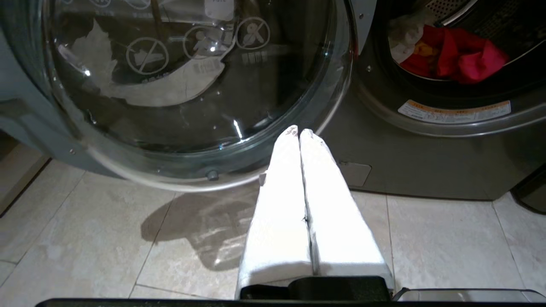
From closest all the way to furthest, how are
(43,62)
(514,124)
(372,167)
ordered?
(43,62) → (514,124) → (372,167)

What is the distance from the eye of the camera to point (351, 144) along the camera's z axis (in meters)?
0.741

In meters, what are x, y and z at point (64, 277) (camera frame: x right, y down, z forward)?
(-0.567, 0.325, 0.740)

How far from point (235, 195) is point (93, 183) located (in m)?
0.486

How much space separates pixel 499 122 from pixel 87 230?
1146 mm

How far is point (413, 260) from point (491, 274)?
206mm

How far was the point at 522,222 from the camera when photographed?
84.5 cm

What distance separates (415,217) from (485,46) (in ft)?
1.640

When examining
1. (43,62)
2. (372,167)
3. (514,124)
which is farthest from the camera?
(372,167)

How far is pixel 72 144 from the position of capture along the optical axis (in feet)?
1.246

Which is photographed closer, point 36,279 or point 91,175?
point 36,279

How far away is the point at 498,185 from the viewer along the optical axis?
0.807m

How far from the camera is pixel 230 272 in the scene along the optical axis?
75.2 cm

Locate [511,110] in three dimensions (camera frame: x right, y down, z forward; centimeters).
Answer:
(54.5, -10.8, 63.1)

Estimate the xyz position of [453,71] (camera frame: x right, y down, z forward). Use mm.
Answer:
(437, -209, 669)

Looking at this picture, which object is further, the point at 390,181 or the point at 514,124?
the point at 390,181

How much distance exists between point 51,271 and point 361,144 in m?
0.910

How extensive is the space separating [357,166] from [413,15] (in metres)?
0.444

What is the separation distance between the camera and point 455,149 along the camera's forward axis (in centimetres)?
70.5

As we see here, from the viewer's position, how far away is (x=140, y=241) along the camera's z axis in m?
0.806

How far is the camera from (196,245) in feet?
2.625

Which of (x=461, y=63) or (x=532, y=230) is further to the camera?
(x=532, y=230)

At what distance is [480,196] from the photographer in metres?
0.856
